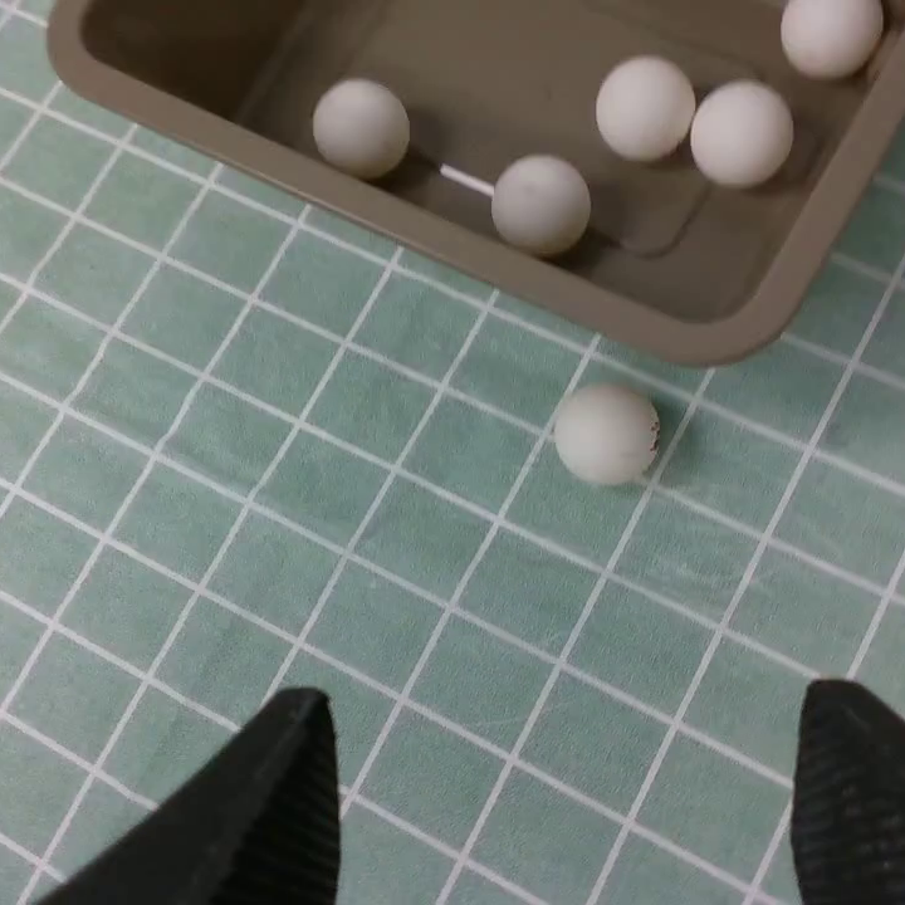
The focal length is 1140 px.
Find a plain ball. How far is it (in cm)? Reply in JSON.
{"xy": [362, 121], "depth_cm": 46.3}
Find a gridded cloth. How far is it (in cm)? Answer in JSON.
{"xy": [127, 469], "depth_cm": 47.5}
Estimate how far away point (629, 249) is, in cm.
47.0
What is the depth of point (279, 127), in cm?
50.8
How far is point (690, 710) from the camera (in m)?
0.418
